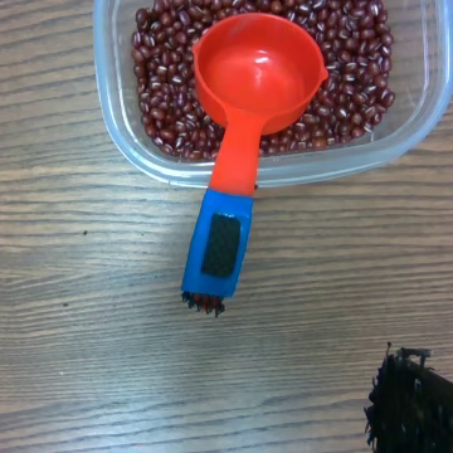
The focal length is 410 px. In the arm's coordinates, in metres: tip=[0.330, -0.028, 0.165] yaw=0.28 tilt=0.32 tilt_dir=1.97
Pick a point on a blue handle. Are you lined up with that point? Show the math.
Blue handle: at (210, 274)
Spot straight below the gripper: (188, 289)
Error right in the picture ≈ 0.010 m
Error up in the picture ≈ 0.005 m
Picture right, in the arm's axes = (cos(yaw), sin(yaw)) = (cos(0.28), sin(0.28)) = (0.961, 0.276)
Picture up, in the arm's axes = (-sin(yaw), cos(yaw)) = (-0.276, 0.961)
Move = error right · picture right + error up · picture up = 0.010 · (0.961, 0.276) + 0.005 · (-0.276, 0.961) = (0.008, 0.008) m
Target = tip + move = (0.330, -0.028) + (0.008, 0.008) = (0.338, -0.020) m
Length of the move = √(0.008² + 0.008²) = 0.011 m
Lined up (within 0.02 m)? 0.011 < 0.02, so yes
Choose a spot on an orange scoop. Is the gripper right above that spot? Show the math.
Orange scoop: at (261, 68)
Spot straight below the gripper: (188, 289)
Error right in the picture ≈ 0.038 m
Error up in the picture ≈ 0.107 m
Picture right, in the arm's axes = (cos(yaw), sin(yaw)) = (cos(0.28), sin(0.28)) = (0.961, 0.276)
Picture up, in the arm's axes = (-sin(yaw), cos(yaw)) = (-0.276, 0.961)
Move = error right · picture right + error up · picture up = 0.038 · (0.961, 0.276) + 0.107 · (-0.276, 0.961) = (0.007, 0.113) m
Target = tip + move = (0.330, -0.028) + (0.007, 0.113) = (0.337, 0.085) m
Length of the move = √(0.007² + 0.113²) = 0.113 m
Lined up (within 0.02 m)? 0.113 ≥ 0.02, so no
